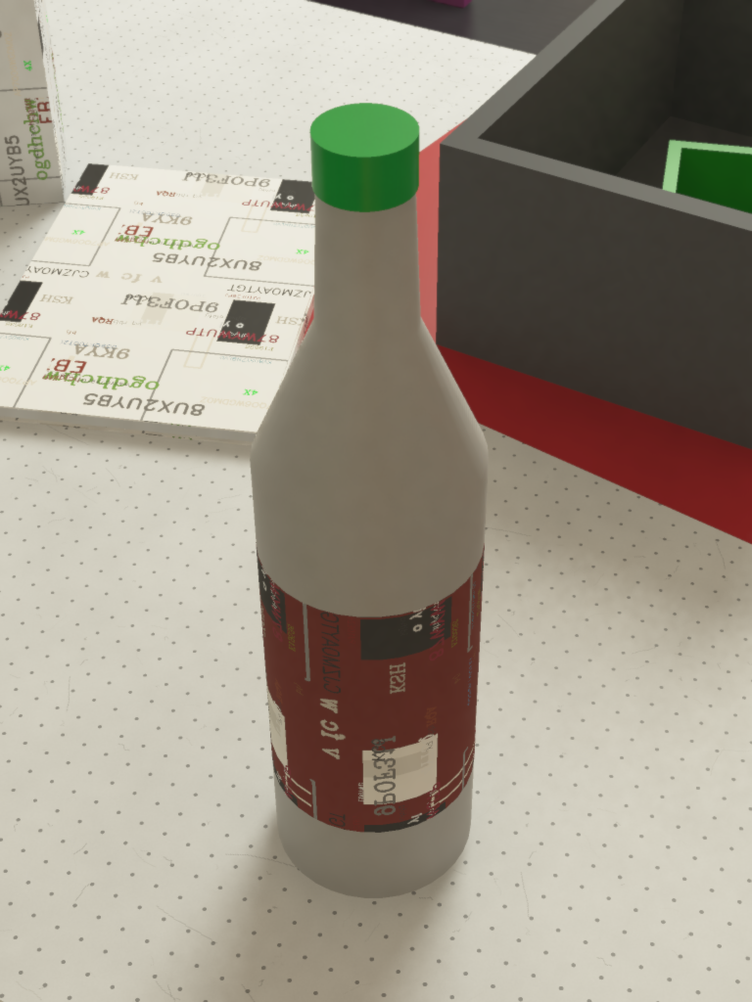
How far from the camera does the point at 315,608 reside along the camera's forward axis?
53.1cm

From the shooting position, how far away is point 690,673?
2.335ft

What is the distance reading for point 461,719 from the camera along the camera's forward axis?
1.920 feet

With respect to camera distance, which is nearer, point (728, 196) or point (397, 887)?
point (397, 887)

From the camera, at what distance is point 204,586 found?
0.754 m

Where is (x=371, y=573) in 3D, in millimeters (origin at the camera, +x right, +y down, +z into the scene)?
(-1, 23, 516)

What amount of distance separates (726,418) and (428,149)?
0.320 m

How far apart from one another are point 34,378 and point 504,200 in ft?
0.837

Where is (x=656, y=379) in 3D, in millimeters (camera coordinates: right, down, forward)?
(139, -60, 827)

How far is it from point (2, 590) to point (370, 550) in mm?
296

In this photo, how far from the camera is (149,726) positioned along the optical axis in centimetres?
69.2

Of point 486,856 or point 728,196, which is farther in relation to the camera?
point 728,196

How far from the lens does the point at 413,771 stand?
0.583 m

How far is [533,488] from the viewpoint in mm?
802

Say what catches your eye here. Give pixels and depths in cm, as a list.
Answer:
- bottle (370, 541): 50.7 cm

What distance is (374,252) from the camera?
466mm

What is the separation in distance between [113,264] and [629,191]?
308 mm
